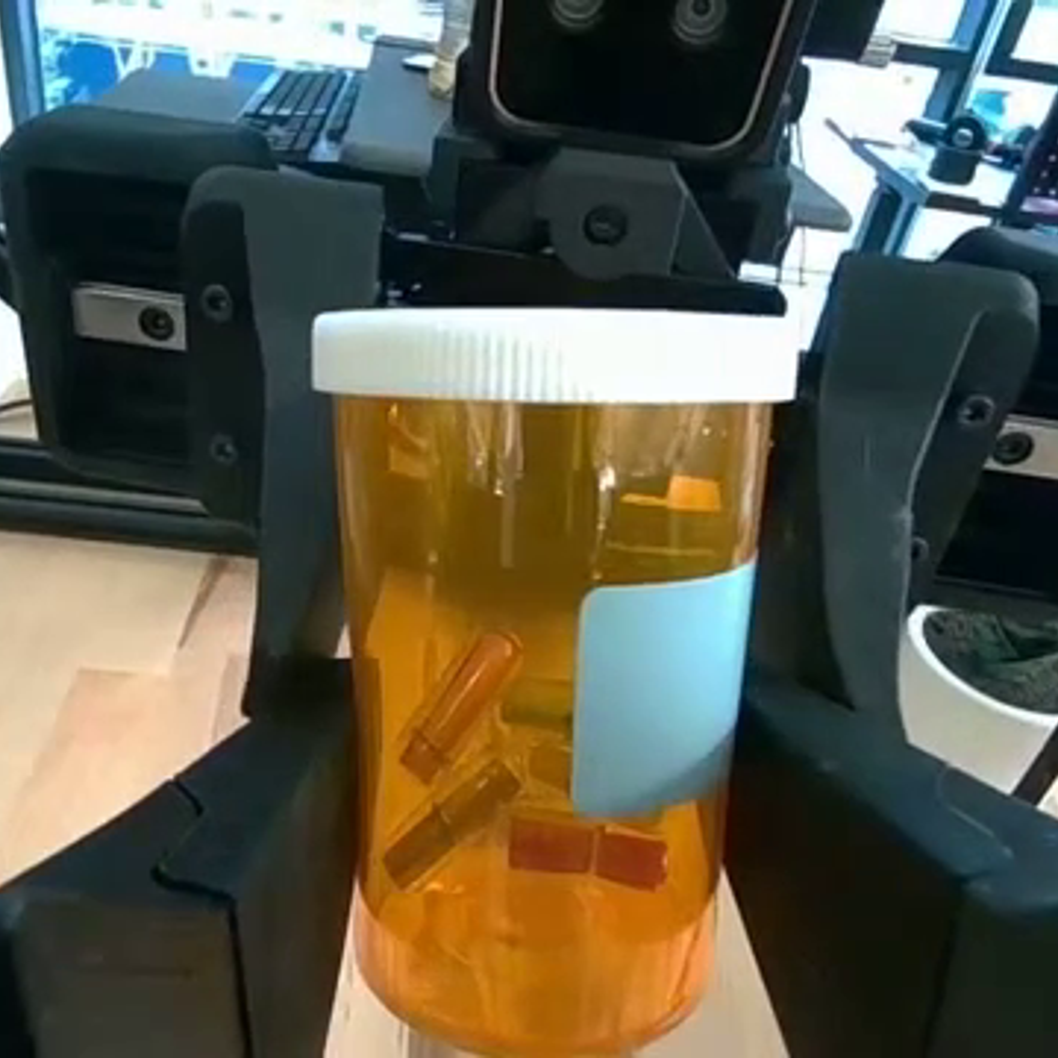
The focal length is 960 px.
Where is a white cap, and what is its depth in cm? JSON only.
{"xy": [415, 354], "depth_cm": 8.0}
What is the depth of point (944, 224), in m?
2.15
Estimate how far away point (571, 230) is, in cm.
14.2
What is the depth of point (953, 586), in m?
0.15
